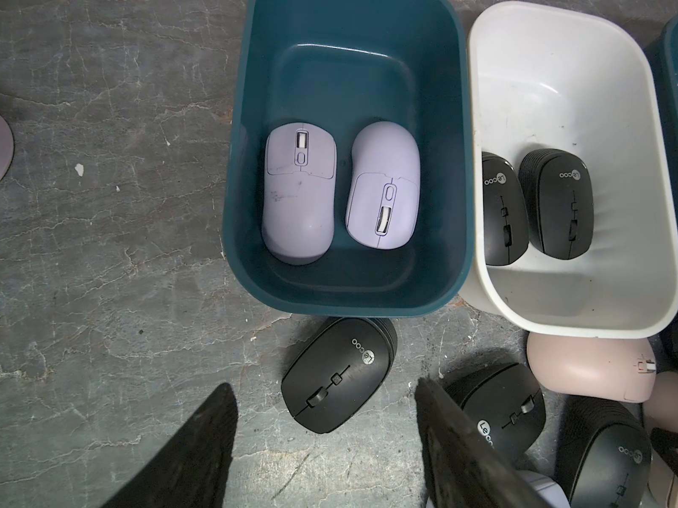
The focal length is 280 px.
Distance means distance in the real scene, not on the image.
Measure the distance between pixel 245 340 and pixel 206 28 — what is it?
27.1 centimetres

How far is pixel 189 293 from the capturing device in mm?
225

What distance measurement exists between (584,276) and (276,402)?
0.29m

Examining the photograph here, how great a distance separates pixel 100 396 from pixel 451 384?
10.74 inches

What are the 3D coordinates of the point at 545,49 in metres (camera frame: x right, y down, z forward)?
(0.191, -0.178, 0.266)

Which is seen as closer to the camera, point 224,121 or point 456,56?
point 456,56

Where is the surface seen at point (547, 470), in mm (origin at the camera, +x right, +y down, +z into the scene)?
(175, 170, 254)

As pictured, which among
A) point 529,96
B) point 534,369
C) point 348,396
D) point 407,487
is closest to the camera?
point 348,396

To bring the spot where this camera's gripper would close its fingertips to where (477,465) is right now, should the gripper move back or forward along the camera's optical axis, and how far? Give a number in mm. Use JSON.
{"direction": "back", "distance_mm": 33}

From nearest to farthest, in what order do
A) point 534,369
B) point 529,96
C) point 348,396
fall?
1. point 348,396
2. point 534,369
3. point 529,96

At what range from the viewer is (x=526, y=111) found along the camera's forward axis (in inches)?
11.56

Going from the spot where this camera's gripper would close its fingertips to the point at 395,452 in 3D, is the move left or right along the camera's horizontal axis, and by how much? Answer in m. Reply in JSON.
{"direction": "right", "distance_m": 0.049}

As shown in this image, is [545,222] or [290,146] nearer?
[290,146]

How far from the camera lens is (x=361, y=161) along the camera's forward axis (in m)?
0.23

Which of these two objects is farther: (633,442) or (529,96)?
(529,96)

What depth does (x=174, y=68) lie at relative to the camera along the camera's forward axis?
0.809 ft

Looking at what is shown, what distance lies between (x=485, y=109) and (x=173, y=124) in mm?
296

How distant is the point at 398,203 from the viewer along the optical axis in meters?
0.23

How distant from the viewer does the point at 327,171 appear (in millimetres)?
221

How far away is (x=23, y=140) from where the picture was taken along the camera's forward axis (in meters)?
0.22

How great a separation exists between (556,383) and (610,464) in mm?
59

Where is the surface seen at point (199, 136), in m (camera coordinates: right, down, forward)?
(-0.123, -0.097, 0.242)

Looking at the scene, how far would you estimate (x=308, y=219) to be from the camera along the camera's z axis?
21.4cm

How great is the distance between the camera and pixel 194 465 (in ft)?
0.21

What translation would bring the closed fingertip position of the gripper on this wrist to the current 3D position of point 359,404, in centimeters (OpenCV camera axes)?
(1.9, 5.5, 11.4)

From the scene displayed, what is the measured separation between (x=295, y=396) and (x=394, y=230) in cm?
13.9

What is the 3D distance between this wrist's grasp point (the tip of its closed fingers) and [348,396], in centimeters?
12.2
